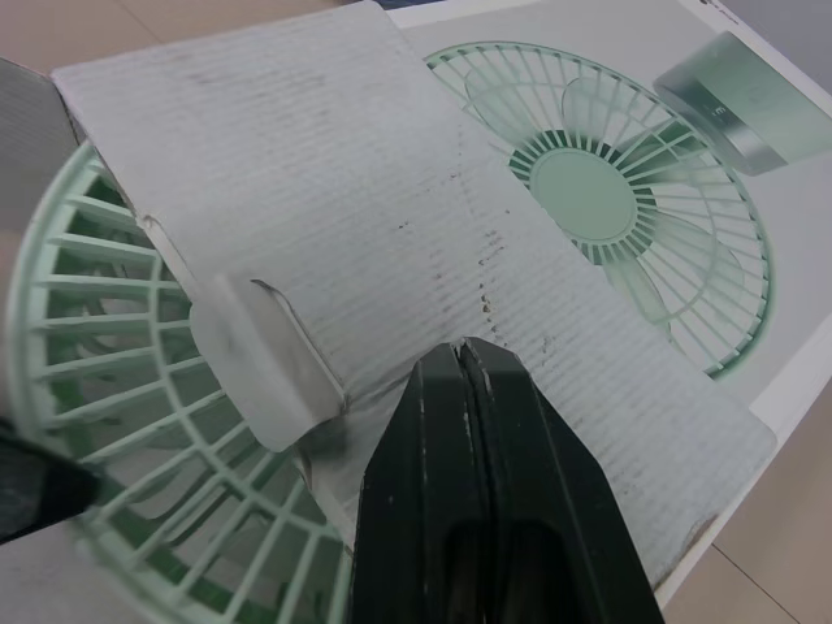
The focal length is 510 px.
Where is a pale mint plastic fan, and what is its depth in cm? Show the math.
Location: (633, 185)
Endpoints: (506, 42), (761, 328)
Size in the image = sqrt((761 - 506)^2 + (328 - 42)^2) = 383 px
True size: about 10.5 cm
Distance from the camera = focal length * true size / size in the image = 510 * 10.5 / 383 = 14.0 cm
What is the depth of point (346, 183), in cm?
11.1
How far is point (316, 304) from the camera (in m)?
0.097
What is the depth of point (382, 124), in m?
0.121
